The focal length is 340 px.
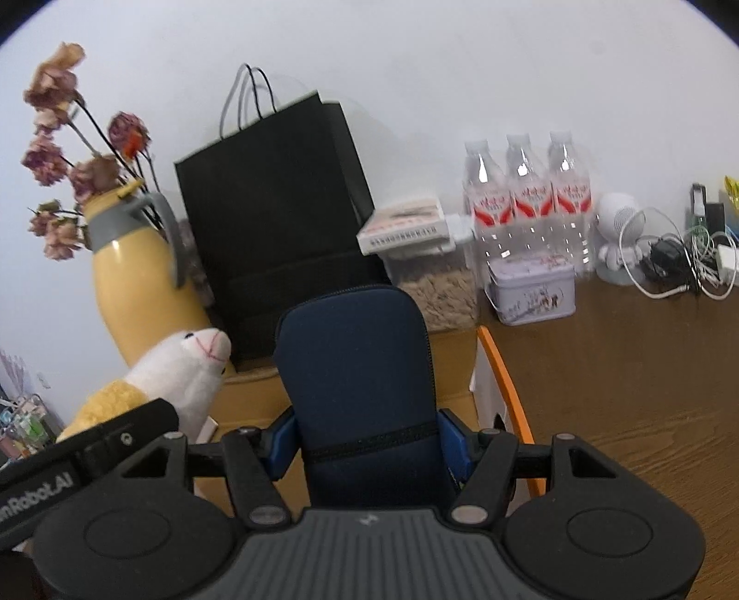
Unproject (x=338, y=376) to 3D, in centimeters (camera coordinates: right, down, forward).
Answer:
(-1.2, 1.6, 12.9)

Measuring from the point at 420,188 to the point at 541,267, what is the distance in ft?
0.683

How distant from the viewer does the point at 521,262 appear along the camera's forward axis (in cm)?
40.3

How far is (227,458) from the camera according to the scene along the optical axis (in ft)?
0.261

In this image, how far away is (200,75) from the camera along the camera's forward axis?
404 millimetres

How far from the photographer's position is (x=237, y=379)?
0.330 meters

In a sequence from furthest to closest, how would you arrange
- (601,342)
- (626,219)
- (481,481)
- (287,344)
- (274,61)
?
(274,61)
(626,219)
(601,342)
(287,344)
(481,481)

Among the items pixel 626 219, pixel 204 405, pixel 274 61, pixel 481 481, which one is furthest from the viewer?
pixel 274 61

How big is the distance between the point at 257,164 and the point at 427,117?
244mm

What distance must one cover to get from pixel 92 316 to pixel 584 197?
1.137 m

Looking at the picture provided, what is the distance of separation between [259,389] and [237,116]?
1.416ft

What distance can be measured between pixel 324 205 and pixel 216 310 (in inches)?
9.65

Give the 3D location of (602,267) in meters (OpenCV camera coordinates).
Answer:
(0.359, -0.100, 0.435)

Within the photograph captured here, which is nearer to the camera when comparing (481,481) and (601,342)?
(481,481)

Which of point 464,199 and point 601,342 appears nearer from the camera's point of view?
point 601,342

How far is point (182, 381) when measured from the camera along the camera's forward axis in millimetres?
148

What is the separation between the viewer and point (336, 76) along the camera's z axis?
1.301 ft

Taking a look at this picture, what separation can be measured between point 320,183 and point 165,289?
227 millimetres

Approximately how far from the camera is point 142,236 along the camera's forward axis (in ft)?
1.134

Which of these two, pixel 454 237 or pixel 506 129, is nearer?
pixel 454 237

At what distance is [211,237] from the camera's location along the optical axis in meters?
0.446

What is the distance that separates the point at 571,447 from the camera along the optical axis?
78 millimetres

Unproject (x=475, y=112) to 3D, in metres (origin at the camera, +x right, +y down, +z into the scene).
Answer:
(0.148, -0.311, 0.396)
